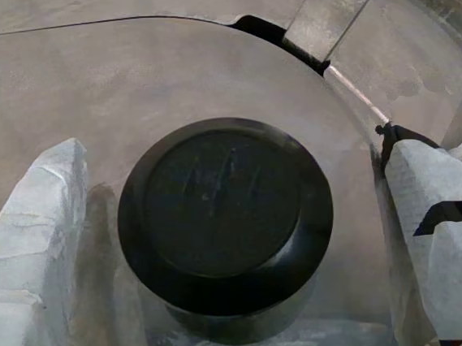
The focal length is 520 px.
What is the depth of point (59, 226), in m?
0.097
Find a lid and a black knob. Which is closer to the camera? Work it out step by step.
Lid: at (192, 68), depth ≈ 15.6 cm
Black knob: at (226, 208), depth ≈ 10.5 cm
Compare the depths: 10.5 < 15.6
Closer to the camera: black knob
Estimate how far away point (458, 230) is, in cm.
9.1
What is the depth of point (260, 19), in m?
0.160
